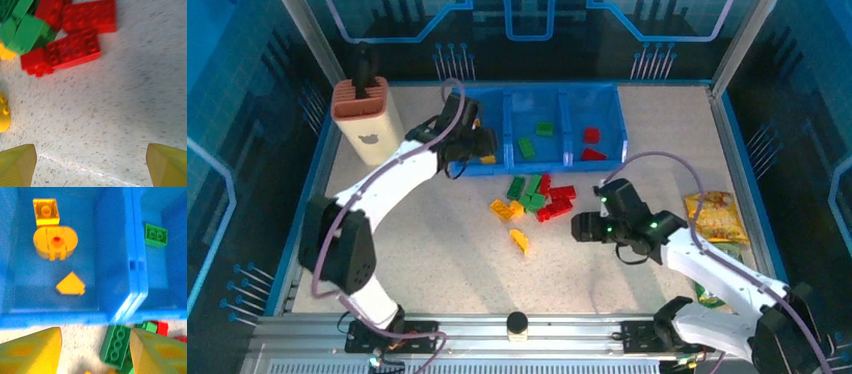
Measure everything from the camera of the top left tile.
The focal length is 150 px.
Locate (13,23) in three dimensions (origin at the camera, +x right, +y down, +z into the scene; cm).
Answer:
(-9.9, -8.7, 18.6)

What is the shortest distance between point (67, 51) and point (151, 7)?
0.11 m

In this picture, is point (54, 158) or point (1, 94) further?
point (1, 94)

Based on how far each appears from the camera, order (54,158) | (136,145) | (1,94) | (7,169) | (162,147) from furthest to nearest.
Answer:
(1,94) → (54,158) → (136,145) → (162,147) → (7,169)

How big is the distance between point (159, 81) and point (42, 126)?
5.99 inches

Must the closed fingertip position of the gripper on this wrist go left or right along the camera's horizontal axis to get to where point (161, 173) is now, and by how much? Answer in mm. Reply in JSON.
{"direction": "right", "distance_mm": 36}

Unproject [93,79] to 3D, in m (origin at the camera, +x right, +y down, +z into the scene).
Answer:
(0.000, -0.017, 0.186)

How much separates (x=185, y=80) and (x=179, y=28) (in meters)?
0.06

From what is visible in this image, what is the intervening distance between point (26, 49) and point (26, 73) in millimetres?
43

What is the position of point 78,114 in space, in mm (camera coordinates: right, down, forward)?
(-18, 26, 187)

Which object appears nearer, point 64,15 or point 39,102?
point 64,15

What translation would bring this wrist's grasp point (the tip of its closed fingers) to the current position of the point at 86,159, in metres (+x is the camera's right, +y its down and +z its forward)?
(-0.007, 0.042, 0.086)

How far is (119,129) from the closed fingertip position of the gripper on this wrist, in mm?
86

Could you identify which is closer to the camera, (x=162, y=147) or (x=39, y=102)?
(x=162, y=147)

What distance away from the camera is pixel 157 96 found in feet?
0.55

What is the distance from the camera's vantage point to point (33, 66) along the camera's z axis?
0.569 ft

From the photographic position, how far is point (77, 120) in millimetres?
186

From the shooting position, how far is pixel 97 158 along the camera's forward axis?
17.6cm

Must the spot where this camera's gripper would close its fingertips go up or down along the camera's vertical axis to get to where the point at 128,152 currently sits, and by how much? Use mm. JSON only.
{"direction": "down", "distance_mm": 30}

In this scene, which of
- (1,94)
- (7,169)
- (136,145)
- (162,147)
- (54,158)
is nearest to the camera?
(7,169)

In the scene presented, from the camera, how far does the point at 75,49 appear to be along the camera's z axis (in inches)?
6.78

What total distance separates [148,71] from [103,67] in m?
0.05

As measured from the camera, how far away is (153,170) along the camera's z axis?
8.6 centimetres

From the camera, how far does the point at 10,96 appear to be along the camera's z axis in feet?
0.71

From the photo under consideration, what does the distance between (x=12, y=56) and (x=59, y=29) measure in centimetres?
8.1

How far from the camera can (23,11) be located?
18.4 cm

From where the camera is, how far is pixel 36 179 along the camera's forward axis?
0.631 ft
